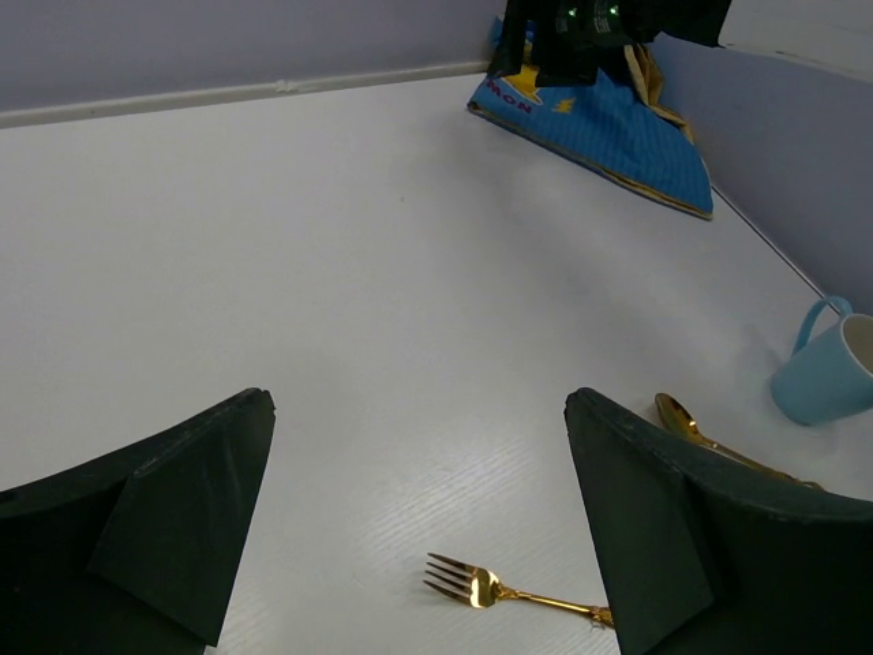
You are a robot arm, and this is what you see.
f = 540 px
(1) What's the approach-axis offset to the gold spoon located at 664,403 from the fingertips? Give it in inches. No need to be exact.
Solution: 7 inches
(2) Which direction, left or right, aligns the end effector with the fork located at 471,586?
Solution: right
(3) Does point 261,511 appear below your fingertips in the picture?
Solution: yes
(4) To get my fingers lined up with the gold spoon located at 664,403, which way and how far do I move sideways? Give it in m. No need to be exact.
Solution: right by 0.21 metres
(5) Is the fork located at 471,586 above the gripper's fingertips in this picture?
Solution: no
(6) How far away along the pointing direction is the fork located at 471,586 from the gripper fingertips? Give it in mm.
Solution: 17 millimetres
